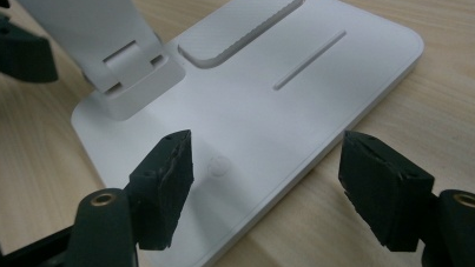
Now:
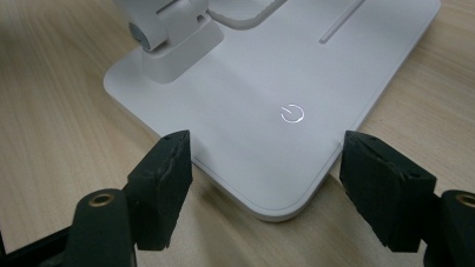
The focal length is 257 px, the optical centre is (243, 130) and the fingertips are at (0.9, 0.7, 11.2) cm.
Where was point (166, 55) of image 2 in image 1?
[120, 96]
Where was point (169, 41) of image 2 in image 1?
[121, 84]
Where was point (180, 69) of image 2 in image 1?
[137, 107]
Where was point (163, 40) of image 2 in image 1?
[114, 83]
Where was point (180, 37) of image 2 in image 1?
[133, 79]
